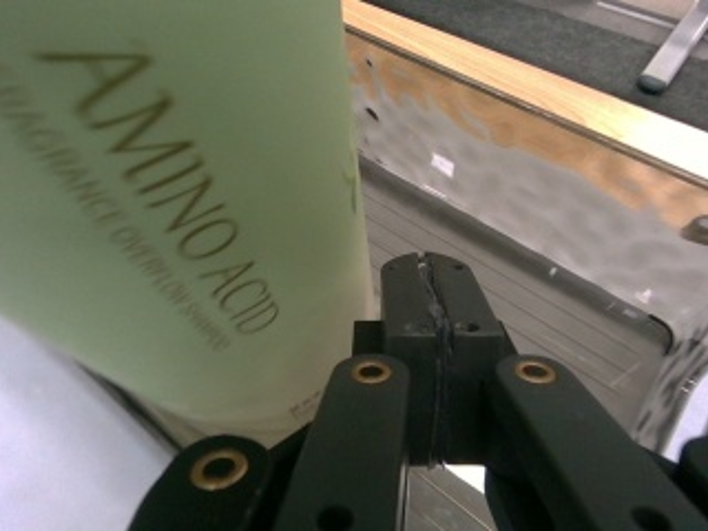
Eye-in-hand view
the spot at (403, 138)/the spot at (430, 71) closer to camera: The spot at (430, 71)
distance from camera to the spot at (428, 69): 7.1 in
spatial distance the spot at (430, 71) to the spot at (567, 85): 6.7 in
